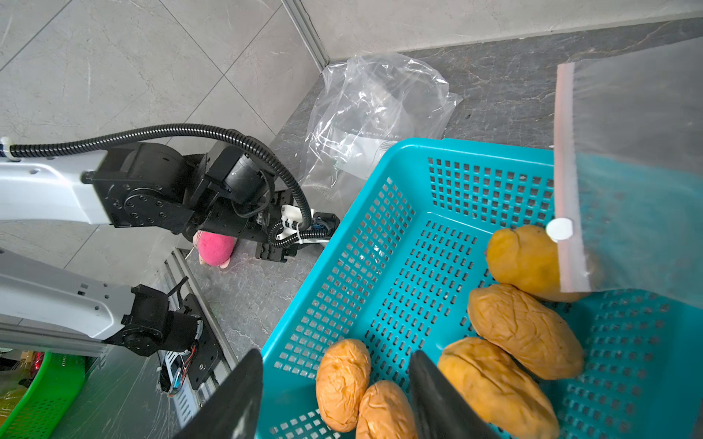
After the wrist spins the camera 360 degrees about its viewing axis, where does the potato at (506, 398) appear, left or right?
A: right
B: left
A
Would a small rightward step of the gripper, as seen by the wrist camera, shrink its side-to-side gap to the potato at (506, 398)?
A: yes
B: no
A
